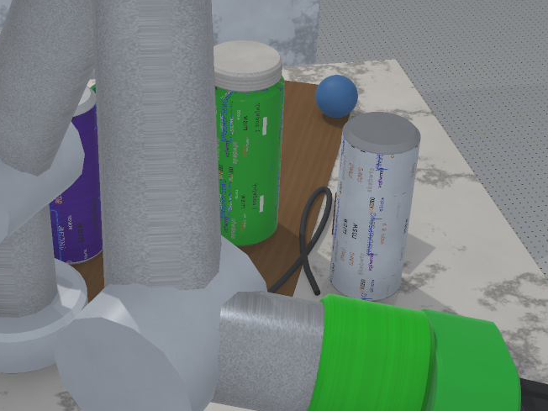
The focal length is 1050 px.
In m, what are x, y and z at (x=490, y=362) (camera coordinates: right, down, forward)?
(0.097, 0.071, 0.478)

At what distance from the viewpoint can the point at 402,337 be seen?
479 mm

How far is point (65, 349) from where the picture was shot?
0.472m

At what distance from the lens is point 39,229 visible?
0.665m

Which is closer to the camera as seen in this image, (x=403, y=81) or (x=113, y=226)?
(x=113, y=226)

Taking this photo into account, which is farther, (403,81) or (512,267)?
(403,81)

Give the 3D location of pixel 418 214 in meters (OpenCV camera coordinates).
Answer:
(0.119, 0.008, 0.873)

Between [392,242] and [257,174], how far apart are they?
0.373ft

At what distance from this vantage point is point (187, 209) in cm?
47.1

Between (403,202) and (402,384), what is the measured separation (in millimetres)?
273

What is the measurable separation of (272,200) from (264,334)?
1.116ft

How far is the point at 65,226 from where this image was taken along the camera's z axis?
77.1cm

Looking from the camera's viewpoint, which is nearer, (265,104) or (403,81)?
(265,104)

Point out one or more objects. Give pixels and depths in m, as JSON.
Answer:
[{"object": "ball", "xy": [336, 96], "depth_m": 0.973}, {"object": "jar", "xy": [249, 139], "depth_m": 0.763}, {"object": "can", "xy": [373, 204], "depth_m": 0.723}]

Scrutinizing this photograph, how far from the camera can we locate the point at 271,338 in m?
0.474

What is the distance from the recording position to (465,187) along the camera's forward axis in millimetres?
911

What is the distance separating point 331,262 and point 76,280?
0.616ft

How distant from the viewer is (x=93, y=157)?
755 mm
